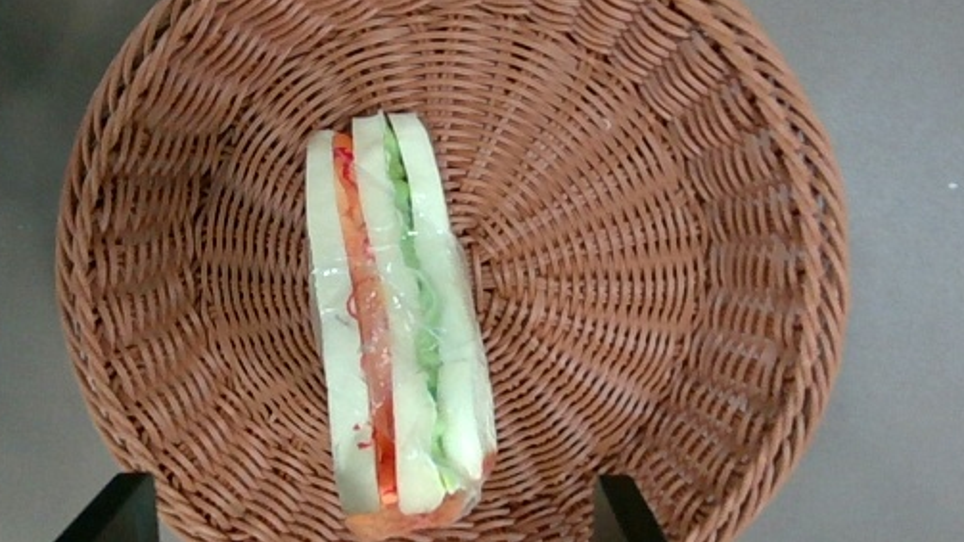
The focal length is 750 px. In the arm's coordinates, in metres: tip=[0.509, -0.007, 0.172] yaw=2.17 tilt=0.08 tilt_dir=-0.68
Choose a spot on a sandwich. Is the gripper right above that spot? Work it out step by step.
Sandwich: at (391, 334)
Going straight down, the gripper lands at: (409, 383)
Gap right in the picture ≈ -0.007 m
Gap up in the picture ≈ 0.012 m
Picture right, in the arm's axes = (cos(yaw), sin(yaw)) = (cos(2.17), sin(2.17)) = (-0.564, 0.826)
Picture up, in the arm's axes = (-sin(yaw), cos(yaw)) = (-0.826, -0.564)
Move = gap right × picture right + gap up × picture up = -0.007 × (-0.564, 0.826) + 0.012 × (-0.826, -0.564) = (-0.006, -0.013) m
Goal = tip + move = (0.509, -0.007) + (-0.006, -0.013) = (0.503, -0.020) m
Distance to move = √((-0.006)² + (-0.013)²) = 0.014 m
Lined up (within 0.02 m)? 0.014 < 0.02, so yes
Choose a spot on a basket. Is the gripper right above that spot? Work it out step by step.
Basket: at (642, 161)
Going straight down, the gripper lands at: (409, 383)
Gap right in the picture ≈ 0.085 m
Gap up in the picture ≈ 0.059 m
Picture right, in the arm's axes = (cos(yaw), sin(yaw)) = (cos(2.17), sin(2.17)) = (-0.564, 0.826)
Picture up, in the arm's axes = (-sin(yaw), cos(yaw)) = (-0.826, -0.564)
Move = gap right × picture right + gap up × picture up = 0.085 × (-0.564, 0.826) + 0.059 × (-0.826, -0.564) = (-0.097, 0.037) m
Goal = tip + move = (0.509, -0.007) + (-0.097, 0.037) = (0.412, 0.030) m
Distance to move = √((-0.097)² + 0.037²) = 0.104 m
Lined up (within 0.02 m)? 0.104 ≥ 0.02, so no
